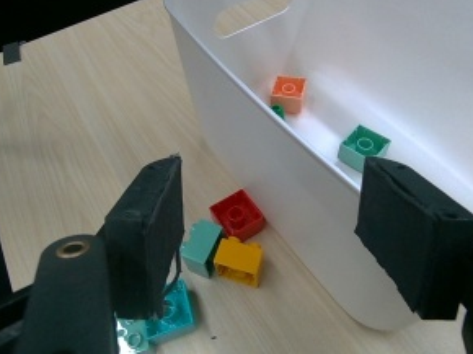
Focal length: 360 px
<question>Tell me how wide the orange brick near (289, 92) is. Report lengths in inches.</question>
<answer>~1.3 inches.</answer>
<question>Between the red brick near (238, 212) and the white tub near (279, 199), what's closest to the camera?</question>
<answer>The white tub.</answer>
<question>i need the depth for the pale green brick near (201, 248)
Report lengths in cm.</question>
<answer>~25.2 centimeters.</answer>
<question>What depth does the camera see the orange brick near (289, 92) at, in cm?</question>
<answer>~34.7 centimeters.</answer>
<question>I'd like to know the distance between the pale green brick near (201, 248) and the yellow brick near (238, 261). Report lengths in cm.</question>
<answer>~2.9 centimeters.</answer>
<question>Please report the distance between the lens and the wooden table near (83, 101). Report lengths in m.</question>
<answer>~0.402 meters.</answer>
